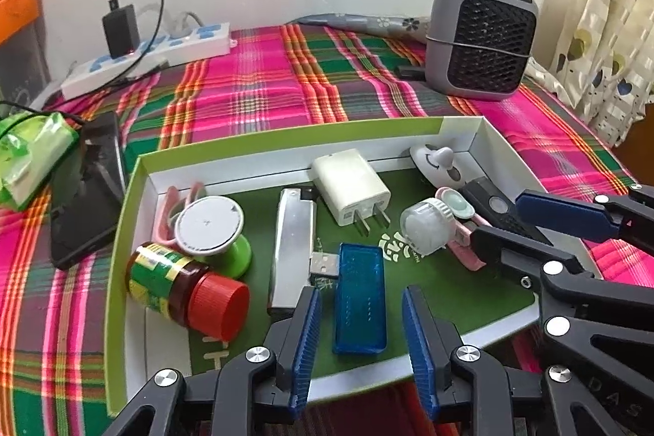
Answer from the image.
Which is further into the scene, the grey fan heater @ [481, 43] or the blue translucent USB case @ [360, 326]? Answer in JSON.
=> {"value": "grey fan heater"}
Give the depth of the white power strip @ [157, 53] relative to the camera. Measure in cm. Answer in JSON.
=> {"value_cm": 28.7}
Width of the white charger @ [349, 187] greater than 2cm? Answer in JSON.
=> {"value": true}
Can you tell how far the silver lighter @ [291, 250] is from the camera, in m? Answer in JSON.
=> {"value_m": 0.151}
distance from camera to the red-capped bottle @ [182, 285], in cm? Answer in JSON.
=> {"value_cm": 11.0}
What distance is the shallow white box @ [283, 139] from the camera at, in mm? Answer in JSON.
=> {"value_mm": 179}
